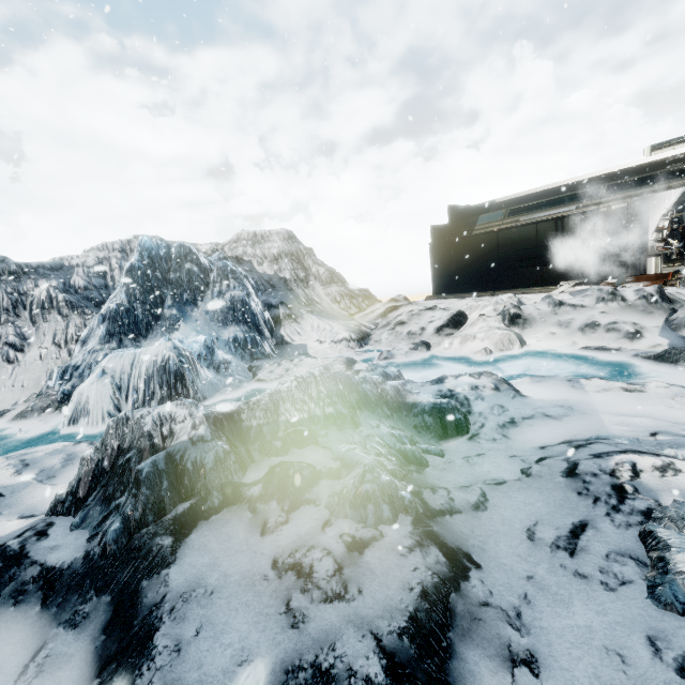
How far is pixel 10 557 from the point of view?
10.1 feet

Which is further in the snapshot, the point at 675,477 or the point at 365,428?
the point at 365,428

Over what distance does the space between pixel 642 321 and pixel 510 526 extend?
8.47 m

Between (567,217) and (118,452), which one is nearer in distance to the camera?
(118,452)

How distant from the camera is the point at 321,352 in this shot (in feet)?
37.8

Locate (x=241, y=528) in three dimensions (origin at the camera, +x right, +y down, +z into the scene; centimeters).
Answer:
(-86, 158, 292)

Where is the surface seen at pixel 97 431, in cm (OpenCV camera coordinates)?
(-506, 185, 709)

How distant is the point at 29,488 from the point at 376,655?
17.4 ft

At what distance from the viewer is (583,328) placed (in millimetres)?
8859

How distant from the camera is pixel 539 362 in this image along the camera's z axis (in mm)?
8586

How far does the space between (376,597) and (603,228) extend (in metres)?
15.2

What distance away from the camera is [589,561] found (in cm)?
241

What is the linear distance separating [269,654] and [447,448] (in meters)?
3.02

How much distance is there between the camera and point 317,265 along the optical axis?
18.0 m

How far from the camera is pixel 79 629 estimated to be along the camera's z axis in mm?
2482

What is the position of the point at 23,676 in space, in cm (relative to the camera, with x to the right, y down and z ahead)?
(-211, 221, 226)

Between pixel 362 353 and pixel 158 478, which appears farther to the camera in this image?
pixel 362 353

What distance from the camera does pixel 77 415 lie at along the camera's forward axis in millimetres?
7445

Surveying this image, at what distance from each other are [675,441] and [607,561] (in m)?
2.34

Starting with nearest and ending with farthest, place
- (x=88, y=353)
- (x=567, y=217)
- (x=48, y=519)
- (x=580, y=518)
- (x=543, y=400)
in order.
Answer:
(x=580, y=518) < (x=48, y=519) < (x=543, y=400) < (x=88, y=353) < (x=567, y=217)

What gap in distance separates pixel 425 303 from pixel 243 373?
971 centimetres

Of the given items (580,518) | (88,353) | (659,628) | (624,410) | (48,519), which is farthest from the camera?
(88,353)

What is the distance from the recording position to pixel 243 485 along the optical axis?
331 centimetres
